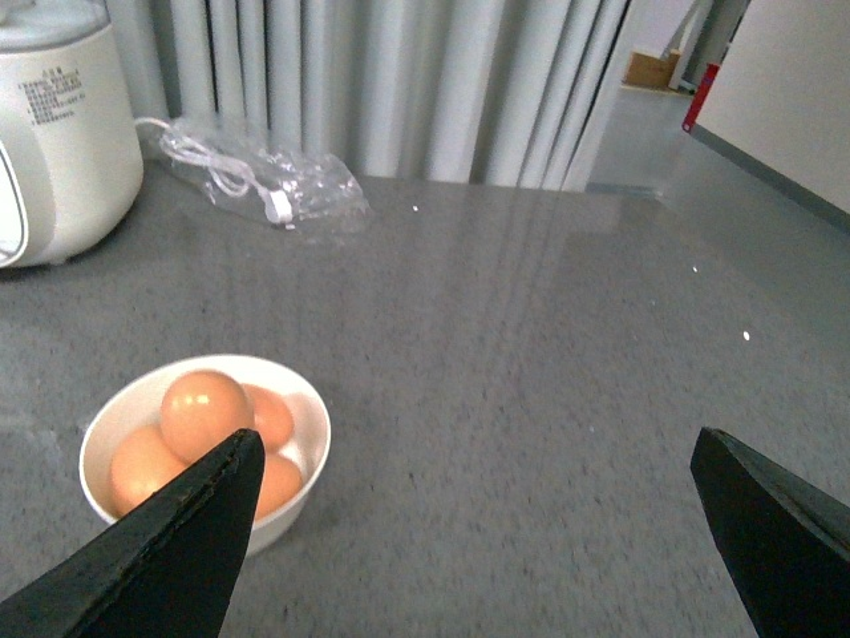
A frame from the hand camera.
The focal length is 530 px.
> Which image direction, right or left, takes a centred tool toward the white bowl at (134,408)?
left
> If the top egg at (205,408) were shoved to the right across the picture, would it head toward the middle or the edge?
the middle
